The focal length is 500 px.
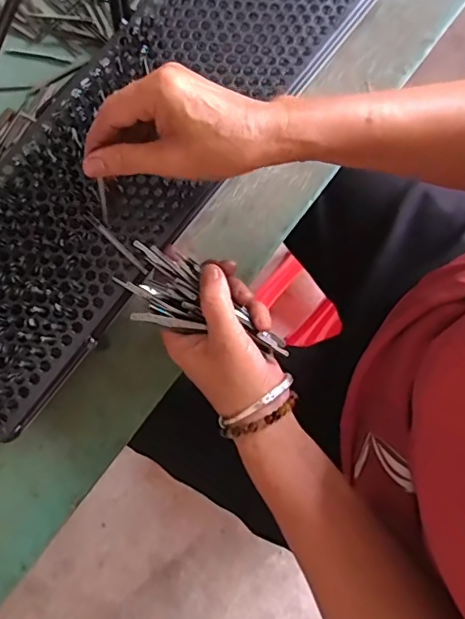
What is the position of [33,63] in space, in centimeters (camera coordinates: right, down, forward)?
(-19.1, -23.6, 43.4)

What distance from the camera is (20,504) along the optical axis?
0.417 meters

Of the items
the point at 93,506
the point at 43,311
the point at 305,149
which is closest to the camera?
the point at 305,149

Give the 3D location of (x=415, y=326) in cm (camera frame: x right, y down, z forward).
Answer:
(13.7, 0.9, 41.7)

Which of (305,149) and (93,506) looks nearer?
(305,149)

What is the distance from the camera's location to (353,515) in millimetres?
364

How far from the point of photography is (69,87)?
17.44 inches

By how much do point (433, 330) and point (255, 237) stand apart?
156mm

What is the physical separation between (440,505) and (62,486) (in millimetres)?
279

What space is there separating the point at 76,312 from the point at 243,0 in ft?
0.938

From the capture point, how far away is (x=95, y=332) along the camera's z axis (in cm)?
36.6

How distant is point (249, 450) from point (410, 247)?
26.5 centimetres

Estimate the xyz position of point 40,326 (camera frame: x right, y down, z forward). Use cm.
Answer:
(-14.1, 1.1, 35.5)

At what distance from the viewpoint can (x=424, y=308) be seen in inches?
16.53

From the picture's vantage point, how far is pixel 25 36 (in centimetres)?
43.5

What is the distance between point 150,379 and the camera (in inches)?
17.24

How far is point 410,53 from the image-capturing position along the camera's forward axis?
482 millimetres

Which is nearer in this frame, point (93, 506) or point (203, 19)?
point (203, 19)

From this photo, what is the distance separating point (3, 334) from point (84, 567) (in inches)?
32.06

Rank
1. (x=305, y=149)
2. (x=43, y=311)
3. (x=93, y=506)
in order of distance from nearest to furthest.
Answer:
(x=305, y=149), (x=43, y=311), (x=93, y=506)

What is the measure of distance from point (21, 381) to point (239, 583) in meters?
0.869

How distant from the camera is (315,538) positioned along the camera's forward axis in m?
0.351

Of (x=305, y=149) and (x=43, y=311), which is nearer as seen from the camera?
(x=305, y=149)
